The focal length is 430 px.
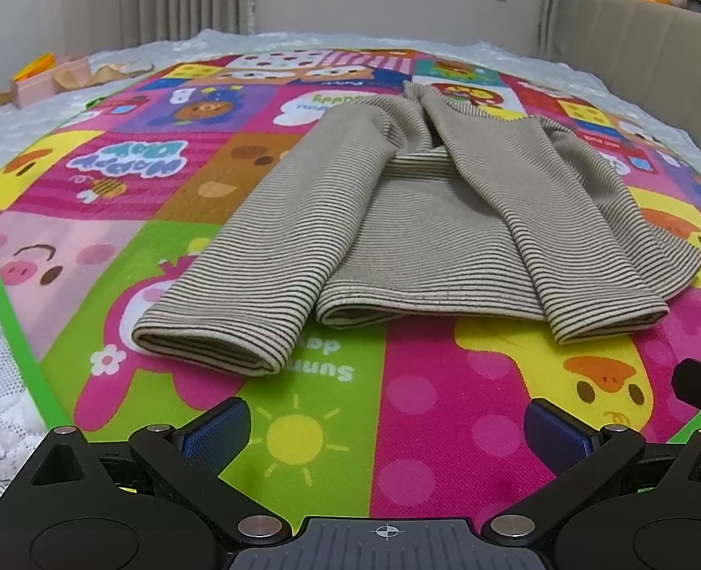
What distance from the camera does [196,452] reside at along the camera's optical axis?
0.323 feet

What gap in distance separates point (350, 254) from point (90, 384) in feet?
0.55

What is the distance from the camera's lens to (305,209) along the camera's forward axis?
0.891 feet

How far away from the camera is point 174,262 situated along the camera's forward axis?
0.26m

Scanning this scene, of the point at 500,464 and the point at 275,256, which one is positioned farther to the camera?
the point at 275,256

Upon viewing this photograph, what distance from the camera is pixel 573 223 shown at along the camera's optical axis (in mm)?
281

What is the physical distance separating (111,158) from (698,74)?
3.688ft

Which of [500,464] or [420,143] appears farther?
[420,143]

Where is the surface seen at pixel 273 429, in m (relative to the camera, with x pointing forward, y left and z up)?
(0.177, 0.034, -0.062)

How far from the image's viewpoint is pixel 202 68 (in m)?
0.74

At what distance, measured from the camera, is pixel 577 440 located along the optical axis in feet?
0.30

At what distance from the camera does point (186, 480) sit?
0.07 meters

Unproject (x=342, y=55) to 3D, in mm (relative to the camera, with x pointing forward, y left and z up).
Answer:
(808, 25, 480)

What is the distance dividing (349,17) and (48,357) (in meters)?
2.19

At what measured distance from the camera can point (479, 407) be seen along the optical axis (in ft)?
0.62

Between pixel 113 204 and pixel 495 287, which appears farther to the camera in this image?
pixel 113 204

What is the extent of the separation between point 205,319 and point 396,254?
0.413 feet
